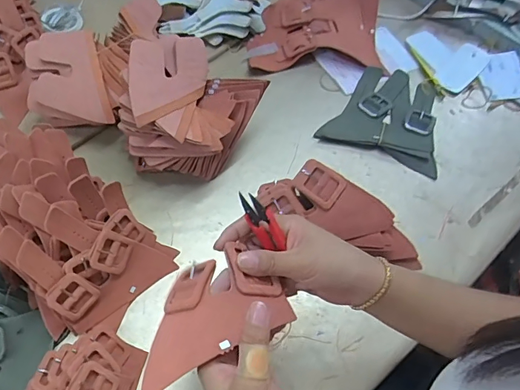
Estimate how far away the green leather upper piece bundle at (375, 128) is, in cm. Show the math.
Endpoints: (314, 133), (437, 176)
True span: about 20.7 cm
Span in the image = sqrt((437 - 314)^2 + (176 - 133)^2) = 130 px
Focal length: about 430 px
Distance = focal length * true span / span in the image = 430 * 20.7 / 130 = 68.5 cm
